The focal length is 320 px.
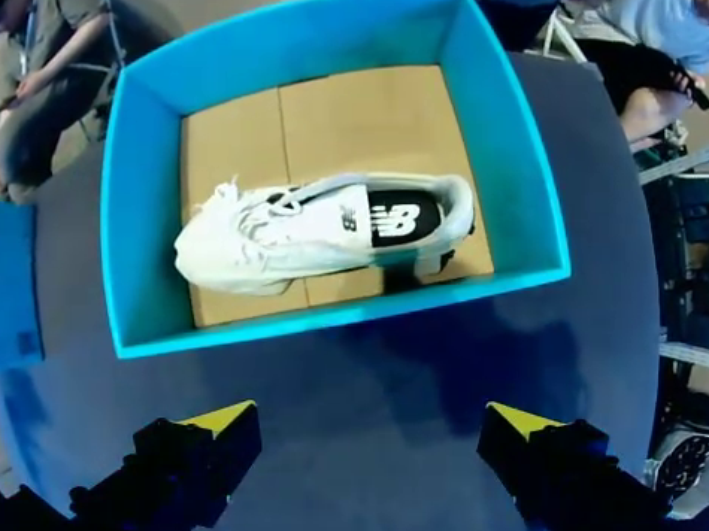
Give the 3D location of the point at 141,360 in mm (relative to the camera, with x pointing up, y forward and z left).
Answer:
(-121, 343, 294)

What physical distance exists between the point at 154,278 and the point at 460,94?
391 millimetres

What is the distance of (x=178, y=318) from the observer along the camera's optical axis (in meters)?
0.308

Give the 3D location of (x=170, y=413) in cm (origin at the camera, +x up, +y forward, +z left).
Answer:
(-19.2, 33.7, 25.2)

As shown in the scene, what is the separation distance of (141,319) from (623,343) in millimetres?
597

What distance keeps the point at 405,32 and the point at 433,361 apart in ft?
1.247

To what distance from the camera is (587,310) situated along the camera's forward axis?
12.89 inches

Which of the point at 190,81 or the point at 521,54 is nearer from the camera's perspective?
the point at 190,81

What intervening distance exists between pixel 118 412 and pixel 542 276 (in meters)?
0.559

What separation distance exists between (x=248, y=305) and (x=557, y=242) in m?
0.311

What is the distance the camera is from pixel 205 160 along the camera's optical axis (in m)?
0.351

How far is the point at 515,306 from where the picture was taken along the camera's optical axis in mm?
332

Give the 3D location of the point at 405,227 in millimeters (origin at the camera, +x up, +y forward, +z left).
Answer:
(36, 294, -48)

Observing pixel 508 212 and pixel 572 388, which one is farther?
pixel 572 388

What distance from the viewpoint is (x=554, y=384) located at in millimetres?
323

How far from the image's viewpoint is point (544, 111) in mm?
349

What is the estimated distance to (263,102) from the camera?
353 mm

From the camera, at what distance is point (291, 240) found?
256 millimetres

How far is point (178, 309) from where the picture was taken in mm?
314

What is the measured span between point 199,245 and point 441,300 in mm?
224

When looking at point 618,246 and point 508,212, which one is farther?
point 618,246
